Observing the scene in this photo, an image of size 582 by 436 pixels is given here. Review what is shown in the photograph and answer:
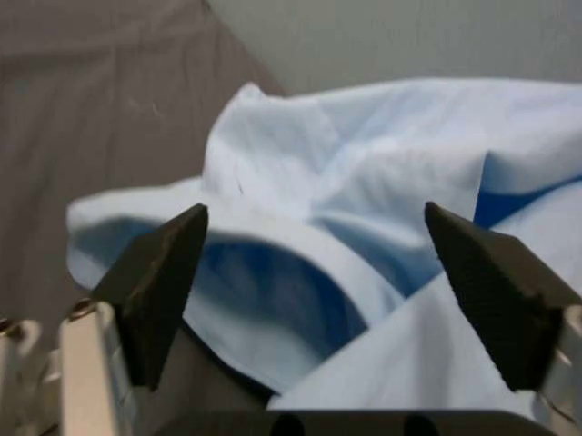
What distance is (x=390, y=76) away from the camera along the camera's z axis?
1.533 feet
